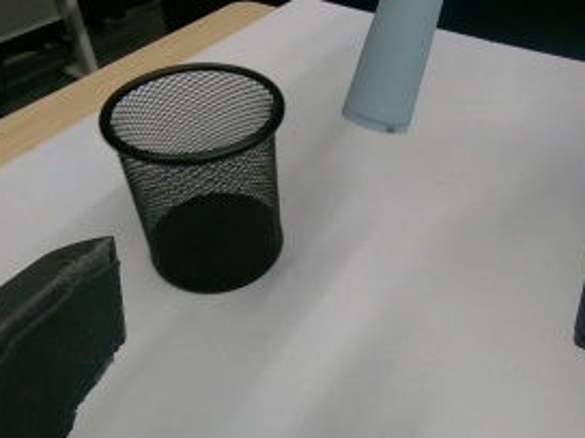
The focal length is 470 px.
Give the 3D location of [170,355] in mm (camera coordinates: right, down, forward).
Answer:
(-63, 71, 242)

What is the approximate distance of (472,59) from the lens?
1.581 feet

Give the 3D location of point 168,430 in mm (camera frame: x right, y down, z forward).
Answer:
(-57, 98, 215)

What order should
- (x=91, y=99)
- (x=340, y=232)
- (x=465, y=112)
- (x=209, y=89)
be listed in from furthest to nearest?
(x=91, y=99), (x=465, y=112), (x=340, y=232), (x=209, y=89)

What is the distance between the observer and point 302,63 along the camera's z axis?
479 millimetres

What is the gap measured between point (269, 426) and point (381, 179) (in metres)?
0.196

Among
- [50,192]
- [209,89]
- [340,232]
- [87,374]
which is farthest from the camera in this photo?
[50,192]

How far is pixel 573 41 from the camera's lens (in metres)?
0.553

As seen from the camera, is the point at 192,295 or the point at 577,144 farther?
the point at 577,144

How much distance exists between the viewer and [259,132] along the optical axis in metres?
0.213

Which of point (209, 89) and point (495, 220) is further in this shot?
point (495, 220)

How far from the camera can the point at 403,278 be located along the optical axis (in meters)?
0.278

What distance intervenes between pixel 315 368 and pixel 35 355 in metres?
0.188

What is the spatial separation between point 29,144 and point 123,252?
0.640 ft

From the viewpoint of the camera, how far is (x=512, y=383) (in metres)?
0.229

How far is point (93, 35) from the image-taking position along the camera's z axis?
2161 mm

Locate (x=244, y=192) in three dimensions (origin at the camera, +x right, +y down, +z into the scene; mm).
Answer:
(-24, -13, 230)

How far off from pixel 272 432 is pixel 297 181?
0.181 metres

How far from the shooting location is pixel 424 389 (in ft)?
0.744

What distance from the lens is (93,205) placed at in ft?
1.071

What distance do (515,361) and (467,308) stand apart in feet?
0.122

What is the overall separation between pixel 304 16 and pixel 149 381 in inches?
18.81

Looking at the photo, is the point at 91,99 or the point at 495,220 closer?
the point at 495,220
